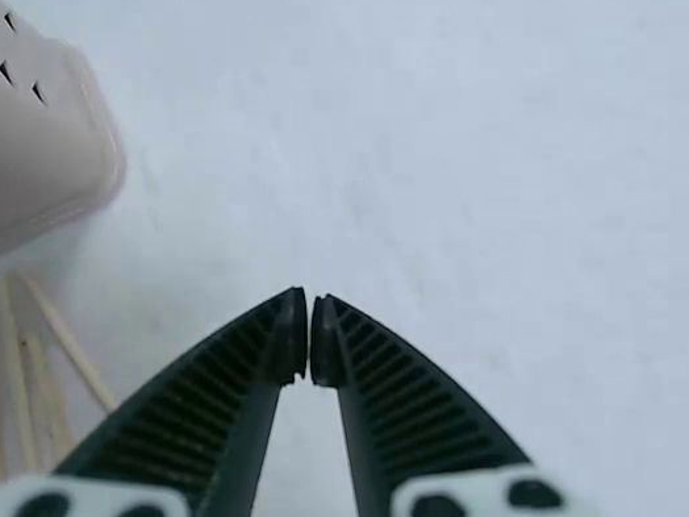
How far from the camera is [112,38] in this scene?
23.3cm

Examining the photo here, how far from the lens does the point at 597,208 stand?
211mm

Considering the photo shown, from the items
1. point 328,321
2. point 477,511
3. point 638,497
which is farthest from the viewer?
point 638,497

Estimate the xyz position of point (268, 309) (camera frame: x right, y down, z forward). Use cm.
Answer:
(-1.6, 1.1, 12.9)

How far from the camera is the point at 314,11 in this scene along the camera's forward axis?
0.23 m

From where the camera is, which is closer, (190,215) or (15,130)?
(15,130)

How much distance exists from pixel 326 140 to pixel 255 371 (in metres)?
0.13

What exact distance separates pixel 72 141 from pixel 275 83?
7.6cm

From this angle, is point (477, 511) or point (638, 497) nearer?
point (477, 511)

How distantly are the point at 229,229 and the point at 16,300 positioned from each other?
85 mm

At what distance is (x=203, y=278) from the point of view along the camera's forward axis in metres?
0.22

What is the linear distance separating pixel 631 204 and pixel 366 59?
11.0cm

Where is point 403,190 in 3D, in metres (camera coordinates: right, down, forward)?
(0.022, -0.025, 0.218)

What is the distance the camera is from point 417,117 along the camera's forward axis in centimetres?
22.0

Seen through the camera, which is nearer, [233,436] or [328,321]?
[233,436]

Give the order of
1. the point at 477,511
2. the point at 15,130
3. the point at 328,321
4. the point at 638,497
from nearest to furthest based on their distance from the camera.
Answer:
1. the point at 477,511
2. the point at 328,321
3. the point at 15,130
4. the point at 638,497

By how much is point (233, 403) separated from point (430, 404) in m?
0.03

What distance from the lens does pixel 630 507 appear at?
201mm

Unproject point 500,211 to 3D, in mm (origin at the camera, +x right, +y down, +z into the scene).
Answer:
(56, -17, 214)

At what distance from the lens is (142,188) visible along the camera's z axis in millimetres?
226

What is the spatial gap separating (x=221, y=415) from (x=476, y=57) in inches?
6.84

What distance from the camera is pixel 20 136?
0.17 metres

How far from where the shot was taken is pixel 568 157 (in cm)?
21.4
